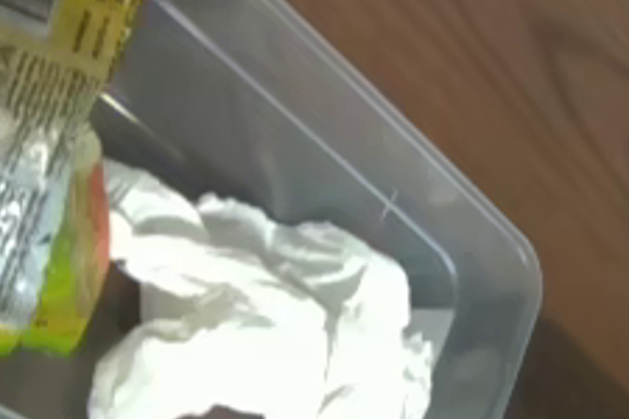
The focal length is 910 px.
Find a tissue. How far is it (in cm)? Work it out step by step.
Position in the image: (275, 339)
Edges: (144, 312), (420, 337)
Size in pixels = √((420 - 144)² + (337 - 312)²) = 277 px
Physical size ≈ 9.1 cm
Distance = focal length · physical size / size in pixels = 910 · 9.1 / 277 = 29.9 cm
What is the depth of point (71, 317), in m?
0.254
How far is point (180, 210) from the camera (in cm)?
28.9
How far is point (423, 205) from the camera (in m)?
0.304
